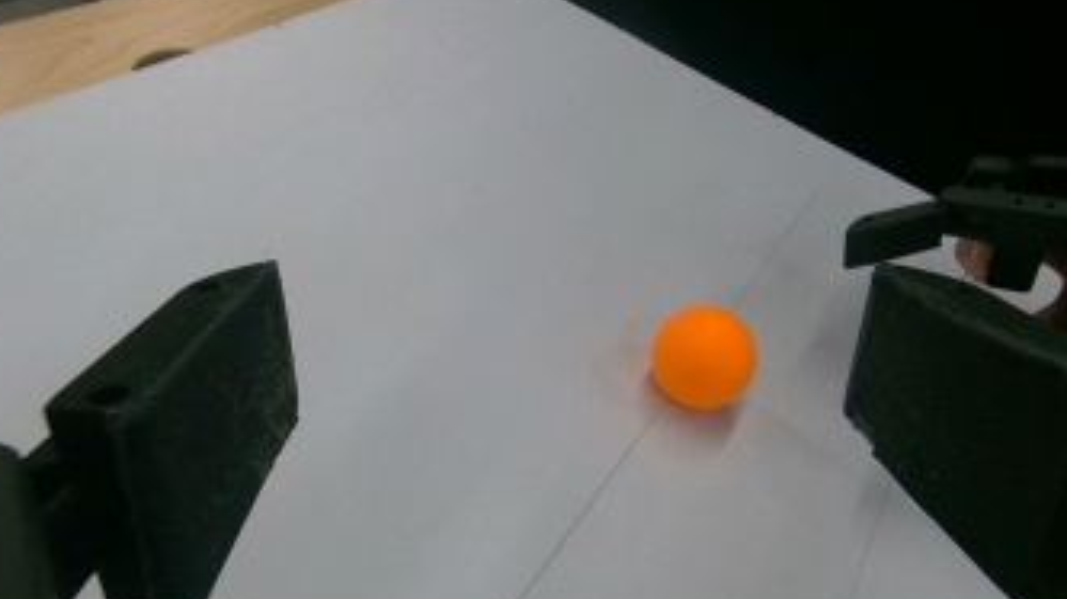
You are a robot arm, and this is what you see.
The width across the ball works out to 39 mm.
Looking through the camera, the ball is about 255 mm away.
